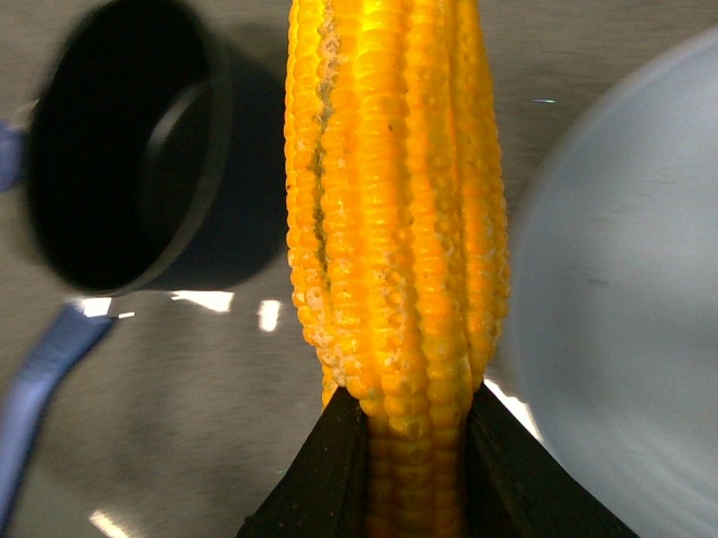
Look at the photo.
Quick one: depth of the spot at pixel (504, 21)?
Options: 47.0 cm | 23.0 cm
23.0 cm
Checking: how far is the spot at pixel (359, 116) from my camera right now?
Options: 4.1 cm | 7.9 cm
7.9 cm
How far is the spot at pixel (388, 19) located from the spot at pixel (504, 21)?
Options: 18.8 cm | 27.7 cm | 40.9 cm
18.8 cm
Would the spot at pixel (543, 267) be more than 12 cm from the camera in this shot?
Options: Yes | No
Yes
